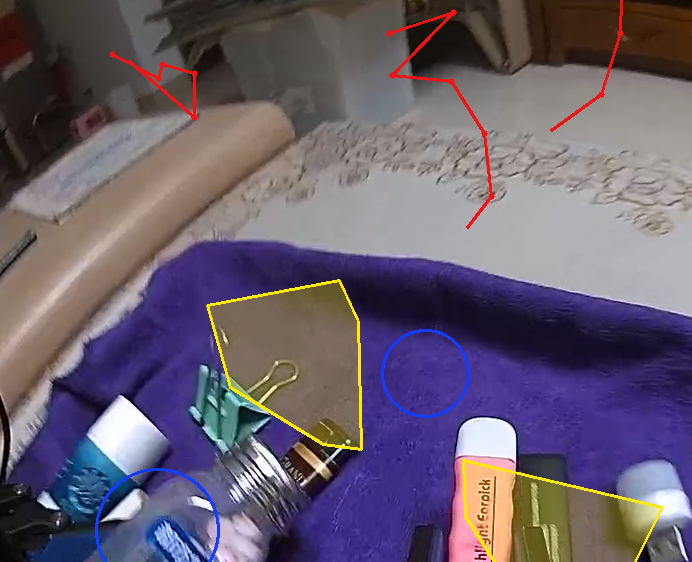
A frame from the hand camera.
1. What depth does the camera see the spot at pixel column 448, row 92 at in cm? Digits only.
175.3
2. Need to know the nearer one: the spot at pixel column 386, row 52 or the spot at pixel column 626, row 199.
spot at pixel column 626, row 199
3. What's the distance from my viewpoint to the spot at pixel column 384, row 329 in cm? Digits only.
25.2
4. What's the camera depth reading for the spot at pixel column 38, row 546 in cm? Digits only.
13.9
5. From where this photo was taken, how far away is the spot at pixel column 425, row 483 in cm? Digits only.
18.3
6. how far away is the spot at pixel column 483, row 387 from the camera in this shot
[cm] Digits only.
21.0
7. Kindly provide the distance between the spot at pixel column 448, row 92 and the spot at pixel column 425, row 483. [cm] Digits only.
176.8
